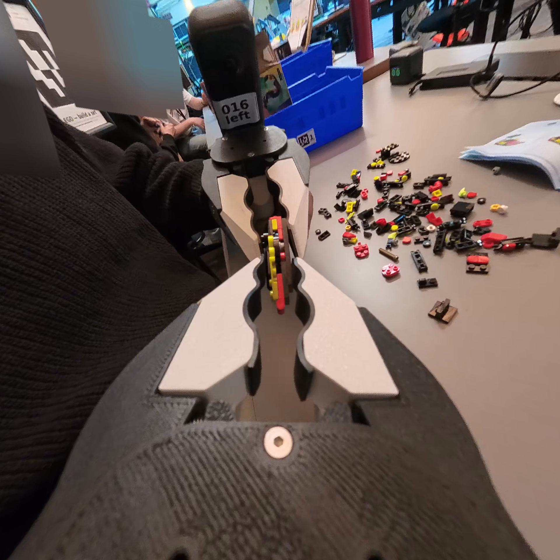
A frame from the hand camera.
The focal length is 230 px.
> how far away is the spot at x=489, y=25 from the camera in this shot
192.2 centimeters, roughly.
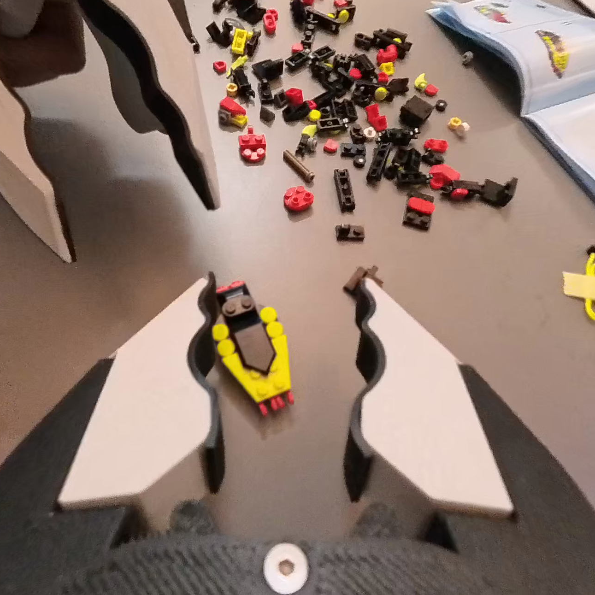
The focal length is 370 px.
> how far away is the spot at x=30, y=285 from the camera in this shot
18.1 centimeters, roughly.
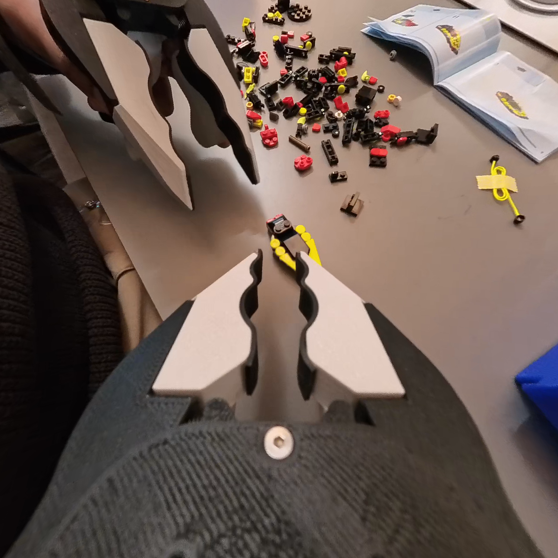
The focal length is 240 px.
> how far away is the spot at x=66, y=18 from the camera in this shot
11.7 centimeters, roughly.
